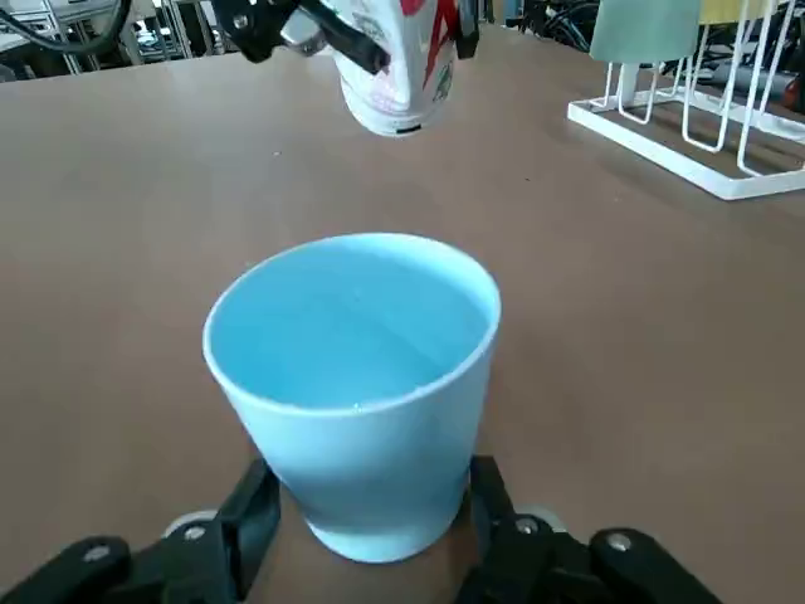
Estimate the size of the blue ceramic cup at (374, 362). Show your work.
Real size ≈ 9.4 cm
Opposite edges: (303, 246), (460, 501)
Size in pixels = √((460 − 303)² + (501 − 246)²) = 299 px
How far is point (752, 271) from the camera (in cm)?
26.5
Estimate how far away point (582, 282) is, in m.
0.27
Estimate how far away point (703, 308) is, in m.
0.24
